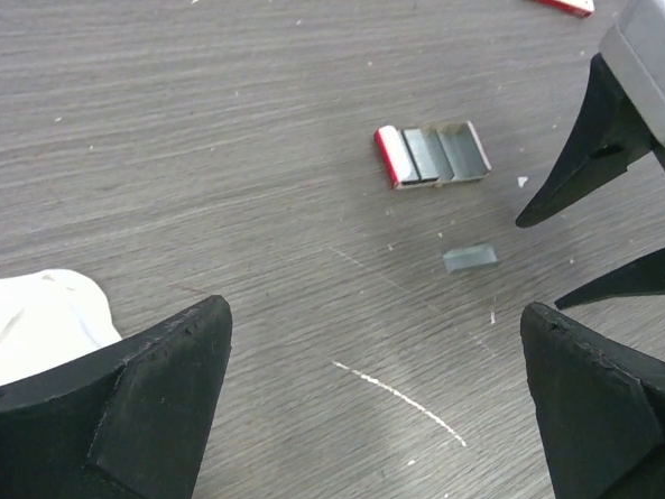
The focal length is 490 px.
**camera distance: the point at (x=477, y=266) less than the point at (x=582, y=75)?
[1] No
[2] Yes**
[2]

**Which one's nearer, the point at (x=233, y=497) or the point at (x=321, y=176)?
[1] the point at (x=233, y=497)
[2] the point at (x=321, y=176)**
[1]

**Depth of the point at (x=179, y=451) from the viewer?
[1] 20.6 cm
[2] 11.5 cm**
[2]

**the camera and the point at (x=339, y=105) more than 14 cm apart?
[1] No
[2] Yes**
[2]

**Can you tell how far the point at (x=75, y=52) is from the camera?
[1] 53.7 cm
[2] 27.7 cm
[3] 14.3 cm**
[2]

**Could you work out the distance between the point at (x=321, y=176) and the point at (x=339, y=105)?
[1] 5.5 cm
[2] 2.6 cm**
[1]

